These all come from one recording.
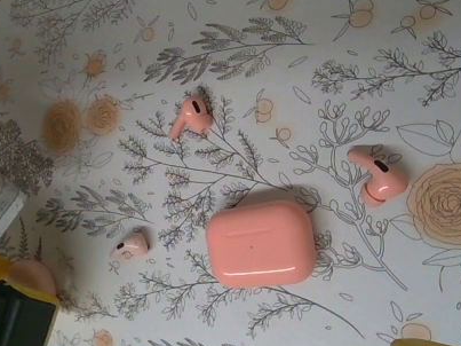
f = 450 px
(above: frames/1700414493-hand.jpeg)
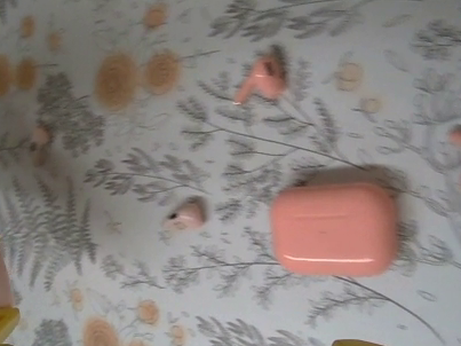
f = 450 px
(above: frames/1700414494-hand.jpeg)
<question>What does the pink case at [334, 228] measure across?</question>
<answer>About 0.057 m.</answer>
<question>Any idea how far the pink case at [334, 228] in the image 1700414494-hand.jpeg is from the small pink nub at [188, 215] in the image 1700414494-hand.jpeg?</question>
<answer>About 0.092 m.</answer>
